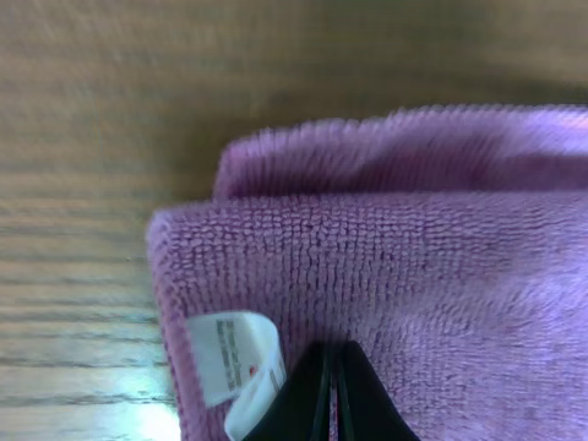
<question>Distance, the spot at pixel (6, 354) to the spot at pixel (277, 17)? In m, please.</question>
<answer>about 0.105 metres</answer>
<question>I want to know how far the spot at pixel (6, 354) is from the camera. In m, please.</question>
<answer>about 0.102 metres</answer>
<question>Estimate, in the real 3D scene, the distance from the spot at pixel (534, 208) to the spot at pixel (488, 255). In m, please.</question>
<answer>about 0.015 metres</answer>
